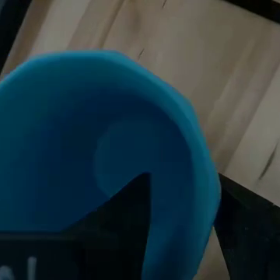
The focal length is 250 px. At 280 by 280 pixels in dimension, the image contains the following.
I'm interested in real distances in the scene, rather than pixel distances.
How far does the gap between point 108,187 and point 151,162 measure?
30 mm

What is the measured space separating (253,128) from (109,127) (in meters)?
0.09

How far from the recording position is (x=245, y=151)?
151mm

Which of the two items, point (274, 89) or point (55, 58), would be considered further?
point (274, 89)

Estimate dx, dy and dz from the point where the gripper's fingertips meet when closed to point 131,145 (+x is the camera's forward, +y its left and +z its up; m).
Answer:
(0.042, 0.024, 0.017)

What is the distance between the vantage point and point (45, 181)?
12.0 centimetres

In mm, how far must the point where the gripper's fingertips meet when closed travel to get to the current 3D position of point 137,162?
47

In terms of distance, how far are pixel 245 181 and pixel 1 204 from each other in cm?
12.9

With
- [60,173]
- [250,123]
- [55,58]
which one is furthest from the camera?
[250,123]

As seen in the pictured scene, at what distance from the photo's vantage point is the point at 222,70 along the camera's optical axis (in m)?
0.15

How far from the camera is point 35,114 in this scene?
0.10 m

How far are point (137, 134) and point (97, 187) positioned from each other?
0.04 meters

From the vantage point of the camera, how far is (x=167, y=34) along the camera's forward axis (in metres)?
0.16

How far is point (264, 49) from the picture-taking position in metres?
0.15

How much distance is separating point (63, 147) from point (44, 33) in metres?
0.10

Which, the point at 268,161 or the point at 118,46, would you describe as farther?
the point at 118,46

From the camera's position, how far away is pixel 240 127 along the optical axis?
152 millimetres

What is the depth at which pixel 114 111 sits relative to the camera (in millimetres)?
134

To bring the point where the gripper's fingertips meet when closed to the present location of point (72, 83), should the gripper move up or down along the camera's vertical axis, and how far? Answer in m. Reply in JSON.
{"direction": "up", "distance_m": 0.040}

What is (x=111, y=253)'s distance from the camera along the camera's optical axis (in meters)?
0.05

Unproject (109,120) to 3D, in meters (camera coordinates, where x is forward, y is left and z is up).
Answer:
(0.143, 0.016, 0.011)

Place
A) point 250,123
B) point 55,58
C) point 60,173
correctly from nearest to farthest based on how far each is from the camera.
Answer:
point 55,58 → point 60,173 → point 250,123

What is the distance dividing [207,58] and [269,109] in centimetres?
4.9

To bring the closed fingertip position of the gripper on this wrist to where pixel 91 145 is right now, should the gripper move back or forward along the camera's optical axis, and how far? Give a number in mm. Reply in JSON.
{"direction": "forward", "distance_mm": 39}

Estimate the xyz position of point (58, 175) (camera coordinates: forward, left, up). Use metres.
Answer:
(0.128, 0.040, -0.018)

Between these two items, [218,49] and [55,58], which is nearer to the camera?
[55,58]

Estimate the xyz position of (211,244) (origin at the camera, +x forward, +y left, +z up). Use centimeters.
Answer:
(15.6, -4.6, -6.7)
